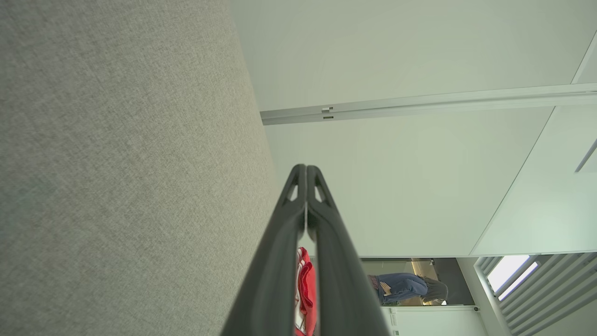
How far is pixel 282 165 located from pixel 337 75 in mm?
409

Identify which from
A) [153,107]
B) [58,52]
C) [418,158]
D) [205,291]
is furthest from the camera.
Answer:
[418,158]

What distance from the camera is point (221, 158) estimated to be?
0.814ft

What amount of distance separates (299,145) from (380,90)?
1.090 ft

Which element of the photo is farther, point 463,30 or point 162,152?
point 463,30

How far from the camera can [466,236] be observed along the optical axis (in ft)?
3.813

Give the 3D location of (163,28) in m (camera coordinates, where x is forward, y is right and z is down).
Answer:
(0.171, -0.102, -0.100)

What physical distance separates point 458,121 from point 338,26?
49.7 centimetres

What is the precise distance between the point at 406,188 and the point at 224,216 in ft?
2.922

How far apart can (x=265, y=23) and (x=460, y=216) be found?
3.793 feet

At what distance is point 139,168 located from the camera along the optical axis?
147mm

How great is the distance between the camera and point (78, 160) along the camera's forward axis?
0.370 ft

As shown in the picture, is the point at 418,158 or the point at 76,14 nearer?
the point at 76,14

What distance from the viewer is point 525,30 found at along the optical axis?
0.545m

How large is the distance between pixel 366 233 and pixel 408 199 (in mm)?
310

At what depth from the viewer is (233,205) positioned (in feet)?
0.876

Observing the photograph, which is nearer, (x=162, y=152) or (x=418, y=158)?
(x=162, y=152)

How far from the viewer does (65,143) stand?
0.351ft

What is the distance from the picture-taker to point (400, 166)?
0.879 metres

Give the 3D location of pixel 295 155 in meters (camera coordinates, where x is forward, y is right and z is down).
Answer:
(0.878, -0.006, -0.017)

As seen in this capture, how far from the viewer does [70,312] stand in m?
0.107

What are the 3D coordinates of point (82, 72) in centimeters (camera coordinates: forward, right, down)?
(11.4, -11.2, -4.6)

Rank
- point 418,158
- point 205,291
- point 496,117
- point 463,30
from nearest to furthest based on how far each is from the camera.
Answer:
1. point 205,291
2. point 463,30
3. point 496,117
4. point 418,158
